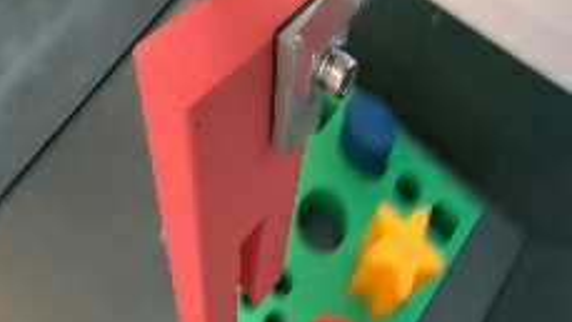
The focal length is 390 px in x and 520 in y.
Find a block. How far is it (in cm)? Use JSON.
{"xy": [395, 258], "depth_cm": 27.9}
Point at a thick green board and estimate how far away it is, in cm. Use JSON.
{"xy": [318, 280], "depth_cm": 37.8}
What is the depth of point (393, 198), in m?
0.394
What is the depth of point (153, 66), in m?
0.111
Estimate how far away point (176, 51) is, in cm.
11.4
